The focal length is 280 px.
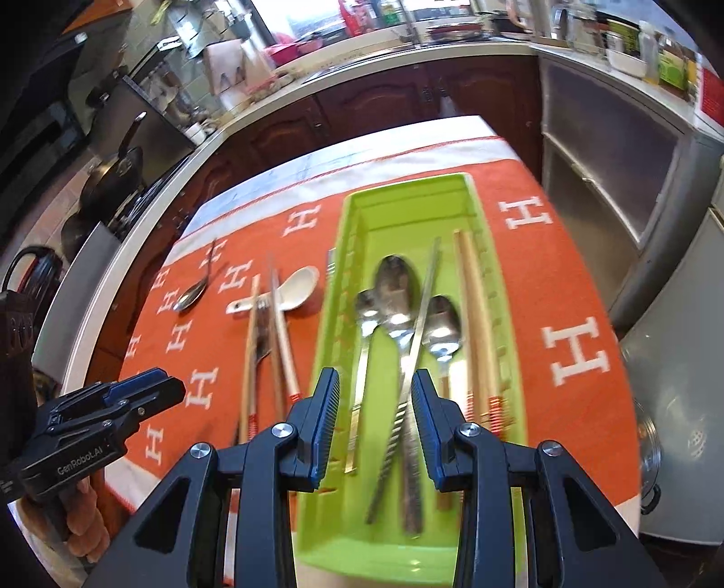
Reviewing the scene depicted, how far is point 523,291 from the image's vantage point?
19.8 cm

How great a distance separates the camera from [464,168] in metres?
0.305

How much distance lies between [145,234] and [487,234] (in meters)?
0.683

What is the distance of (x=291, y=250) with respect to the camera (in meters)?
0.316

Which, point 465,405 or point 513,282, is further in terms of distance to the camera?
point 513,282

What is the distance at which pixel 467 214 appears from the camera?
0.246 metres

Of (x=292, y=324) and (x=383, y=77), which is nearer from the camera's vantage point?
(x=292, y=324)

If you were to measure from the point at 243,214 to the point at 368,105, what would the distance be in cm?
61.3

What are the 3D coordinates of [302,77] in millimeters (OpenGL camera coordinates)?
(-327, 1075, -917)

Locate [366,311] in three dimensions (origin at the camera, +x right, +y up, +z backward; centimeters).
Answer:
(-0.6, -0.1, -21.9)

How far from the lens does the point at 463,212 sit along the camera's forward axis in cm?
25.5

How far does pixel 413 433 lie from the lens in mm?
166

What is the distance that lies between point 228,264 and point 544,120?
1.010 m

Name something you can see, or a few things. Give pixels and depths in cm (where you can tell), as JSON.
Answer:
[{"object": "grey cupboard", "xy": [611, 150]}, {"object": "pot lid", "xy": [648, 445]}, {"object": "metal chopstick", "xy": [425, 307], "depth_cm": 20.0}, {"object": "large metal spoon", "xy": [394, 281], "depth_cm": 20.8}, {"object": "green tray", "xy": [407, 185], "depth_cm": 24.3}]

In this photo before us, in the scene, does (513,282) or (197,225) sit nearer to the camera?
(513,282)

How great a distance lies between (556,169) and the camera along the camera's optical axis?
71.4cm

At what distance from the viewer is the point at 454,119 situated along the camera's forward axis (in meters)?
0.407

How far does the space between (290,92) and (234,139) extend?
280mm
